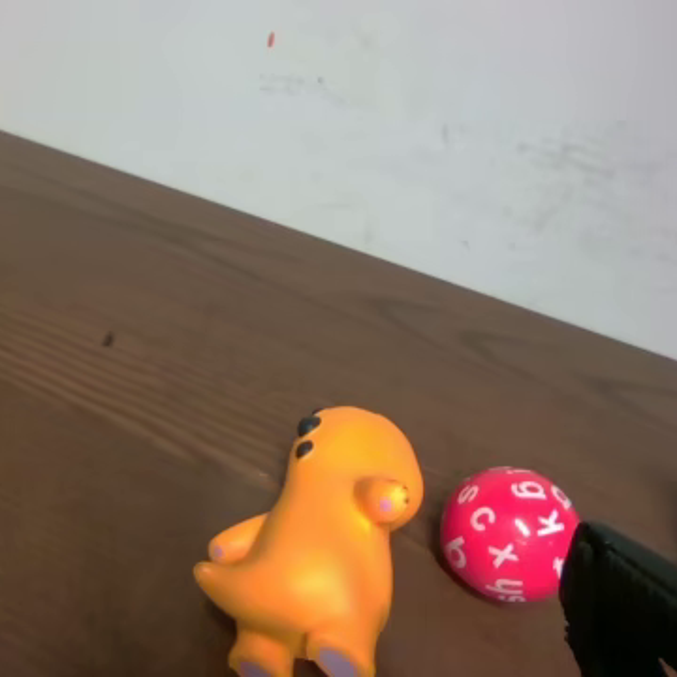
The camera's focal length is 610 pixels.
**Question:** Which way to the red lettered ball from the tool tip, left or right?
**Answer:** right

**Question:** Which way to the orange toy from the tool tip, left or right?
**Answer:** right

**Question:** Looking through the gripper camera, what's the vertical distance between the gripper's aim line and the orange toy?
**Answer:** 10.1cm down

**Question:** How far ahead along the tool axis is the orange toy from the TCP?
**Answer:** 9.1cm

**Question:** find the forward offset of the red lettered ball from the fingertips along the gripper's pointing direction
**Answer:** 14.6cm

